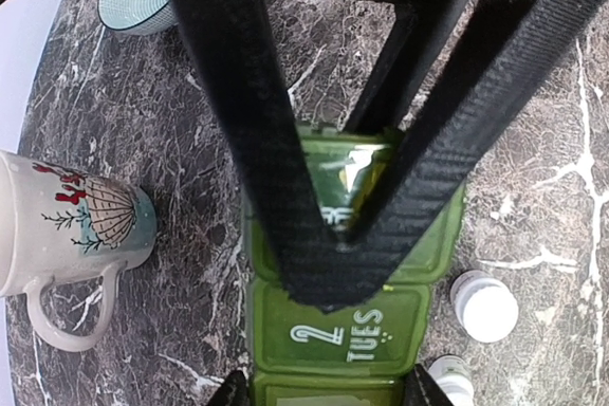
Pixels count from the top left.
in camera coordinates (x right, y forward, z up), what is the position of the mug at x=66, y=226? use cm.
(-15.2, 18.1, -2.1)
How far is the bottle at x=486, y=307 from the closed-fingertip point along each camera axis (x right, y forward, z up)? Report x, y, z in cm, measured from the fingertips.
(8.0, 6.8, -0.3)
